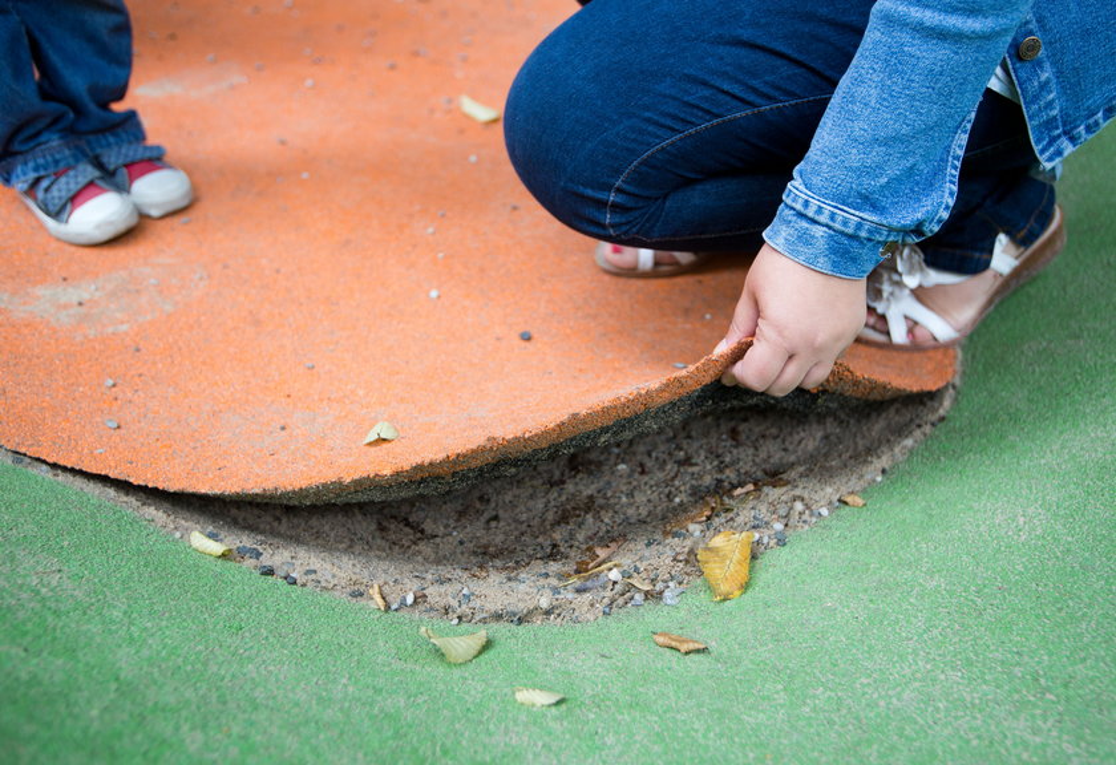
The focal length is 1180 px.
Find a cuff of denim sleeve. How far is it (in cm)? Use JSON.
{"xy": [829, 238], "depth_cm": 90.7}
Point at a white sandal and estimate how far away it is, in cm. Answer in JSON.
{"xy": [918, 275], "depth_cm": 117.0}
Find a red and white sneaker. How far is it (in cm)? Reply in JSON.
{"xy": [80, 206], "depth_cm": 131.5}
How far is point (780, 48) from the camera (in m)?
1.02
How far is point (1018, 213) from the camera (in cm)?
117.0
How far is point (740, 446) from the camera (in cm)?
117.5
